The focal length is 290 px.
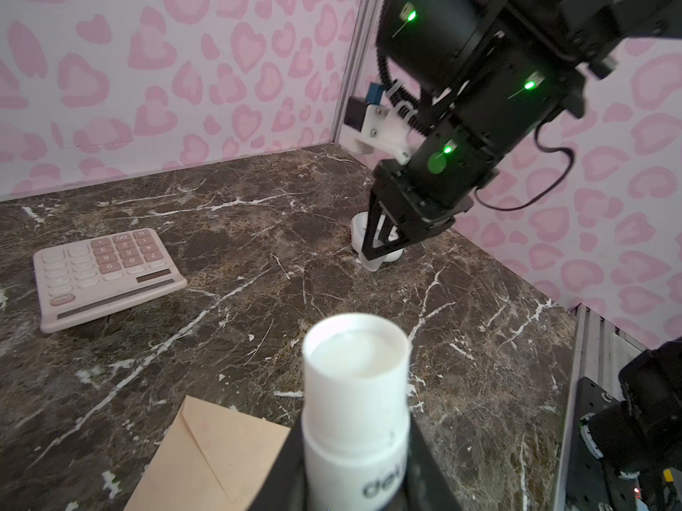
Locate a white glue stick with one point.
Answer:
(355, 397)

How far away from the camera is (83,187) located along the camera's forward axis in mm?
446

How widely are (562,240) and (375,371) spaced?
0.704m

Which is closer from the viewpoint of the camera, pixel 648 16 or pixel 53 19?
pixel 648 16

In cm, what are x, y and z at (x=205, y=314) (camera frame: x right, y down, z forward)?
(-16.2, 6.6, 35.3)

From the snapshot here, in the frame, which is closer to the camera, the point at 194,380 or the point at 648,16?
the point at 648,16

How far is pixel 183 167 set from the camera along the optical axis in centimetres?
57.6

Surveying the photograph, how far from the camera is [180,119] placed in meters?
0.527

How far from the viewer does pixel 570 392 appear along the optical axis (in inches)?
16.52

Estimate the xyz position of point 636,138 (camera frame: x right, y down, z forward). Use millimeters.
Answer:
(506, -188, 467)

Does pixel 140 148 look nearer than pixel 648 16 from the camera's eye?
No

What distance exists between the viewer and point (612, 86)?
0.466 meters

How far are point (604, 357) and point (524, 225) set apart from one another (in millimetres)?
274

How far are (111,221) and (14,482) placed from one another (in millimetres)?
289

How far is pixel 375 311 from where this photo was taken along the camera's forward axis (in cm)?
42.5

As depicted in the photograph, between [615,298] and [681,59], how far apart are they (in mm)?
391

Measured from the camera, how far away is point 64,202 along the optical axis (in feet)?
1.362

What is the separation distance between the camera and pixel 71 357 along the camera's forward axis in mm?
288
